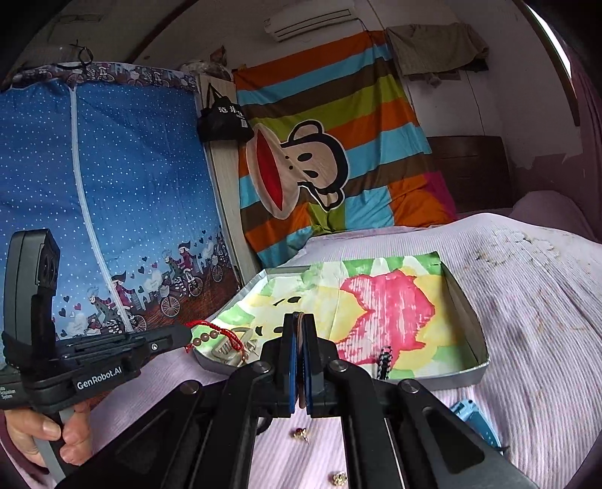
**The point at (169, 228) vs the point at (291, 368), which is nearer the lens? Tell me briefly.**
The closer one is the point at (291, 368).

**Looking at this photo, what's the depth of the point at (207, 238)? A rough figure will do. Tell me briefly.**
Somewhere near 112 centimeters.

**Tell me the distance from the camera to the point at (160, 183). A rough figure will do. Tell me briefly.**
It's 87 centimeters away.

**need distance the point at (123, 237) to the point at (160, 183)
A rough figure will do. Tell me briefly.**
Roughly 31 centimeters in a straight line.

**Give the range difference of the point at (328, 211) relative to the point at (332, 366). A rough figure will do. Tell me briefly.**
My estimate is 129 centimeters.

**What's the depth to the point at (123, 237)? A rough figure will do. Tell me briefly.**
It's roughly 71 centimeters from the lens.

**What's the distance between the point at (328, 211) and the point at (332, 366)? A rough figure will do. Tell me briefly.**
I get 135 centimeters.

